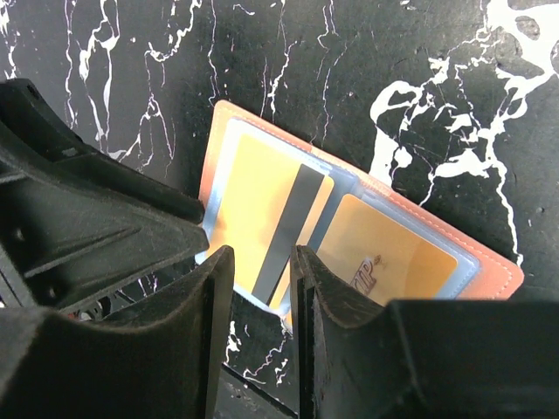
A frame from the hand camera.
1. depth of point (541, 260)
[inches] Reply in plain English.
The estimated depth of point (541, 260) from the camera is 5.2 in.
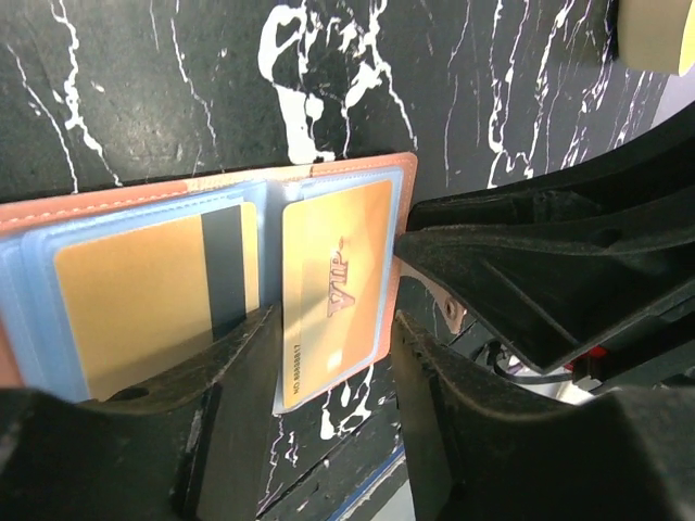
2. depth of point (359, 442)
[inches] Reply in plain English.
The estimated depth of point (359, 442) from the camera is 10.4 in.
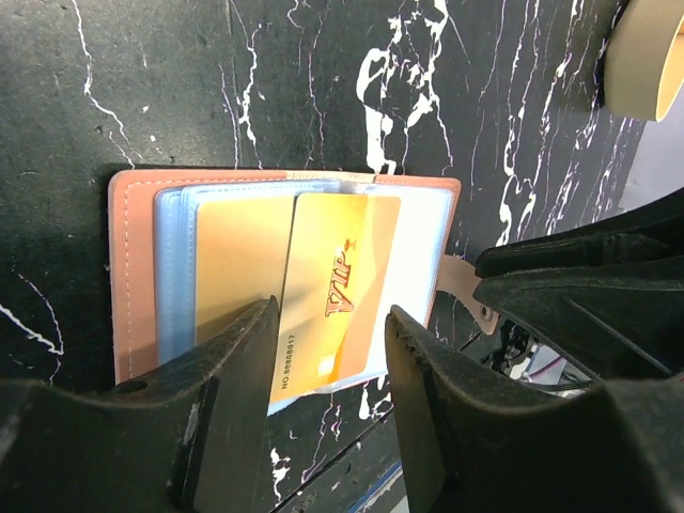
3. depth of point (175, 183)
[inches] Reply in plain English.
The estimated depth of point (175, 183) from the camera is 4.6 in.
